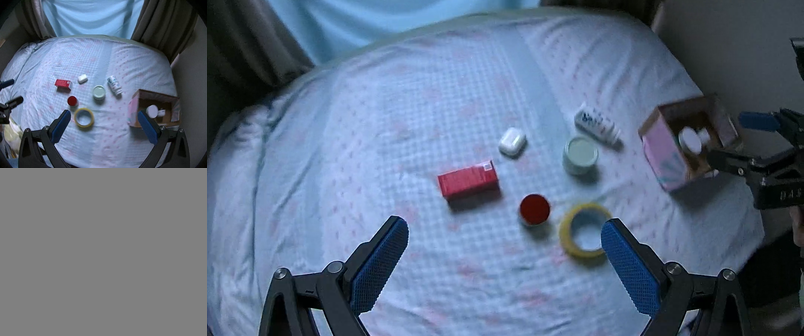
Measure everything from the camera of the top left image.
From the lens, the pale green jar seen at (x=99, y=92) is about thirty-nine centimetres away.
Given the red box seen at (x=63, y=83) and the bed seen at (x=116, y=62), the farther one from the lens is the bed.
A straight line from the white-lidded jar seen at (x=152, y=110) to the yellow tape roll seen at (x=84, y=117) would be thirty-five centimetres long.
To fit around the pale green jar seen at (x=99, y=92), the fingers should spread six centimetres.
